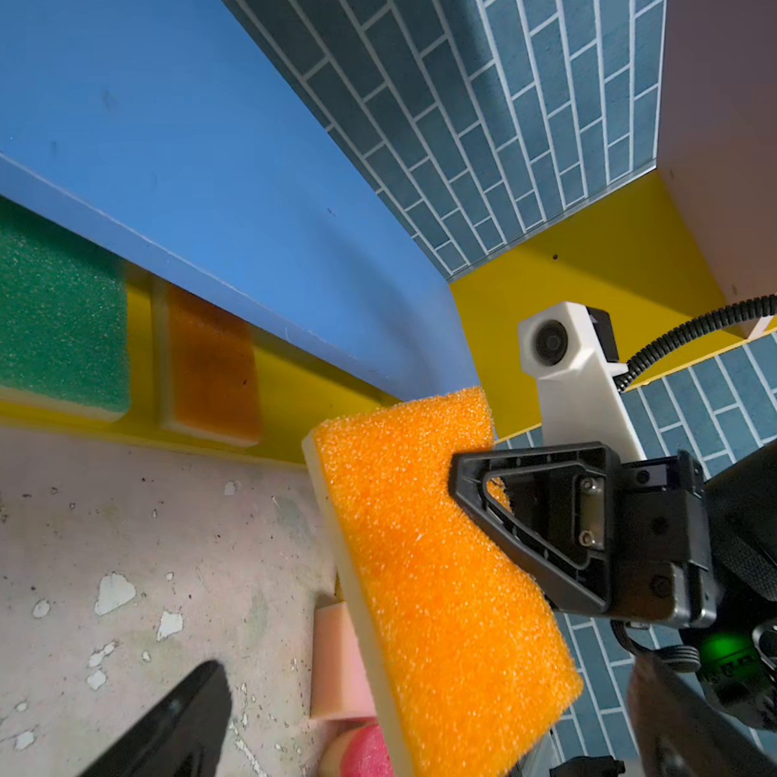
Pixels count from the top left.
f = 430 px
Sweeping the outer orange sponge near (472, 678) away from the pink sponge near (339, 678) means moving it which way in the image, left or right?
right

After a left-right flip of the image, is the pink sponge near (339, 678) to the right or left of the green sponge near (37, 333)?
left

Suppose a fan blew on the green sponge near (37, 333) from the side that faces the centre of the picture. Which way would it get pushed, left or right?
left

Rotating the picture 90 degrees counterclockwise, which would sit farther right, the outer orange sponge near (472, 678) or the green sponge near (37, 333)?
the outer orange sponge

If the two objects were actually the same size, which would look smaller in the image, the outer orange sponge near (472, 678) or the green sponge near (37, 333)?
the green sponge

If depth keying removed only the more distant of the outer orange sponge near (472, 678) and the green sponge near (37, 333), would the green sponge near (37, 333) stay in the picture?
no

